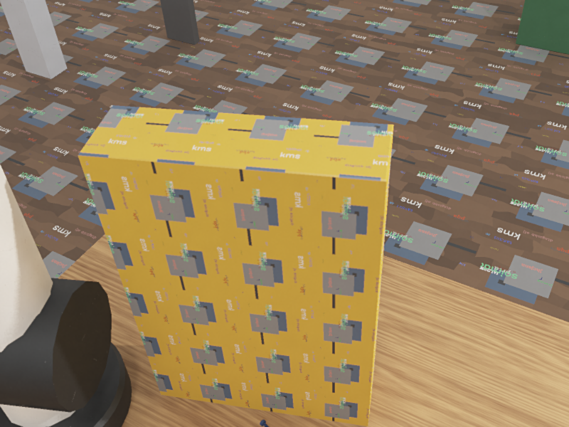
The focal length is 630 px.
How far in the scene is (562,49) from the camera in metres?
2.552

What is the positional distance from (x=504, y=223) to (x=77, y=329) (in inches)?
63.37

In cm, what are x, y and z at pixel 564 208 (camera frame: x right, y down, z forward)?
(84.7, -1.6, 190.7)

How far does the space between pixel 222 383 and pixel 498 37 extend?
8.253 ft

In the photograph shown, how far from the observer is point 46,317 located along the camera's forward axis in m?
0.461

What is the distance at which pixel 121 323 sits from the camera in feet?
2.137

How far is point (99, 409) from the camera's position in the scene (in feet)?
1.774

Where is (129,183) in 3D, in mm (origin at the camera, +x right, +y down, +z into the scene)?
(-99, -19, 404)

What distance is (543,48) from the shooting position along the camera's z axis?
258.8cm

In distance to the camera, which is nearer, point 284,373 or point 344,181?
point 344,181

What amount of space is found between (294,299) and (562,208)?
1.677 metres

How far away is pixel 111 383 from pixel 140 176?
245mm

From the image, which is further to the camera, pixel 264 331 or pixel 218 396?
pixel 218 396

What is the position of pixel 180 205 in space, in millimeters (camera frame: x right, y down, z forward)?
(-68, -5, 408)

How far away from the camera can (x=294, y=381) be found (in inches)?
20.71

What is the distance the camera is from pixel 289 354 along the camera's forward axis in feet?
1.643

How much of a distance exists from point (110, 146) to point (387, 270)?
377mm

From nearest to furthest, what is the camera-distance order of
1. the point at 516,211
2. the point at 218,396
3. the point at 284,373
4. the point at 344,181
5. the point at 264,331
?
1. the point at 344,181
2. the point at 264,331
3. the point at 284,373
4. the point at 218,396
5. the point at 516,211

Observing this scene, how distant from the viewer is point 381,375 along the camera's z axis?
591 millimetres

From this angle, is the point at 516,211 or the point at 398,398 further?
the point at 516,211

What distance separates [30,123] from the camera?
2395mm

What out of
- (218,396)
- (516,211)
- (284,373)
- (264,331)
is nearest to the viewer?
(264,331)

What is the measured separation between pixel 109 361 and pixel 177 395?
0.070 metres
